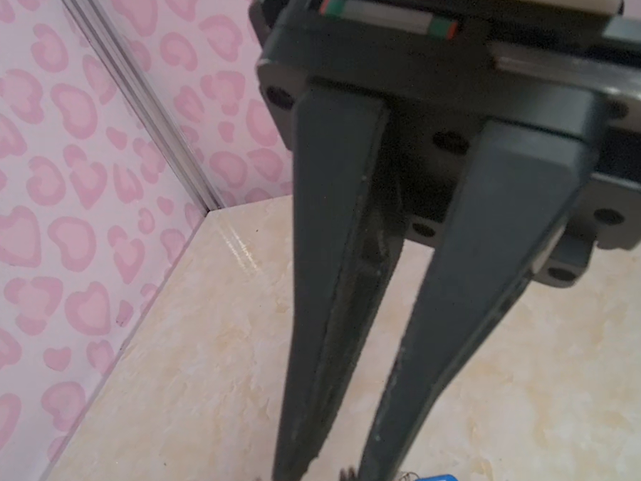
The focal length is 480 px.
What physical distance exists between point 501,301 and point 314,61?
5.9 cm

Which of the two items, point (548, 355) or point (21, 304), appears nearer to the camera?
point (548, 355)

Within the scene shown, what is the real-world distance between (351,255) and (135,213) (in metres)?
0.746

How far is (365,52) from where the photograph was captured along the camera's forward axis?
0.332ft

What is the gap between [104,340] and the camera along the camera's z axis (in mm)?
693

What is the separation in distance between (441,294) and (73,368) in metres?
0.678

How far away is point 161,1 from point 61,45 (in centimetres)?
15.1

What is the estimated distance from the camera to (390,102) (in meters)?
0.100

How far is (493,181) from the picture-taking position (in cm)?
8.8

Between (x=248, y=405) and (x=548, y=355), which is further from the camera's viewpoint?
(x=248, y=405)

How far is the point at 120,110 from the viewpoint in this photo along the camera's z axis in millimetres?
788

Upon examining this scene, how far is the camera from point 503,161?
0.289 feet

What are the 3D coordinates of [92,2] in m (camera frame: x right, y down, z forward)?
(-0.327, -0.317, 0.740)

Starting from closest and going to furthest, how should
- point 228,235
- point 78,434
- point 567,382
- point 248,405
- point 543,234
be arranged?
point 543,234 < point 567,382 < point 248,405 < point 78,434 < point 228,235

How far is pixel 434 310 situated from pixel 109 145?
0.764 m

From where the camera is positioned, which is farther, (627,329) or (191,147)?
(191,147)

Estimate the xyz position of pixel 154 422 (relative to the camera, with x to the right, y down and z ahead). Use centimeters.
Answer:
(-19.2, 19.9, 54.6)

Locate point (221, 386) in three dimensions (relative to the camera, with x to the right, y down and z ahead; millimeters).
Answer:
(-115, 159, 544)

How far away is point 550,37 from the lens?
0.314 ft

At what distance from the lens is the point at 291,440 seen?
97 mm

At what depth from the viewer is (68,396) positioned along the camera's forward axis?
63.1cm

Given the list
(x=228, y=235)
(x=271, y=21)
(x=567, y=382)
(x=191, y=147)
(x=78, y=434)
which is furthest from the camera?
(x=191, y=147)

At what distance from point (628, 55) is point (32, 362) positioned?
0.682 meters
